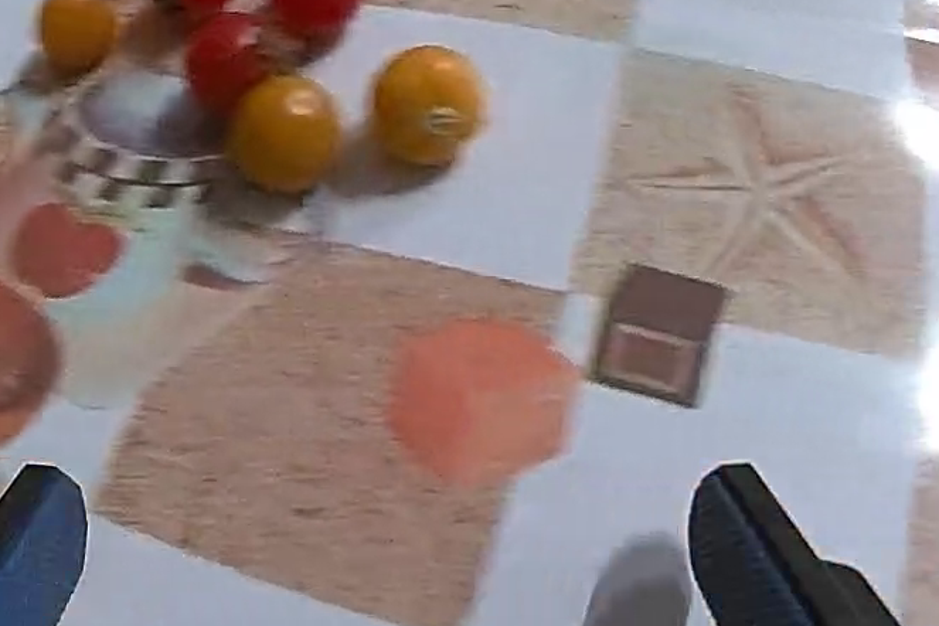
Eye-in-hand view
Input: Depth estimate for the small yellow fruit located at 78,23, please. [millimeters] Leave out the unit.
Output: 185
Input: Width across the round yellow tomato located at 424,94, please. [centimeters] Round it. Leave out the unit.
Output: 2
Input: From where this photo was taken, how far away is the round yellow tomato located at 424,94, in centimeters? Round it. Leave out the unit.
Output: 15
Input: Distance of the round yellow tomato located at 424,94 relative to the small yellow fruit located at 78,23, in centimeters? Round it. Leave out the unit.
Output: 9
